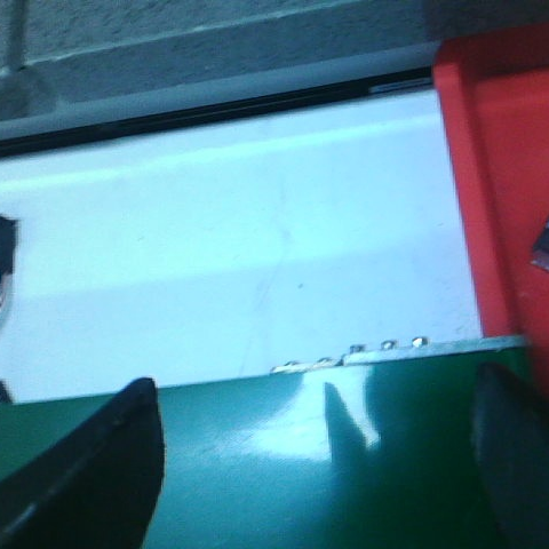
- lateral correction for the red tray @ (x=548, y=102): Right.
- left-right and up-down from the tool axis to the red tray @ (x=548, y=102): Right: 134 mm; up: 41 mm.
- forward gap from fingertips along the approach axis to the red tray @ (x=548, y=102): 245 mm.
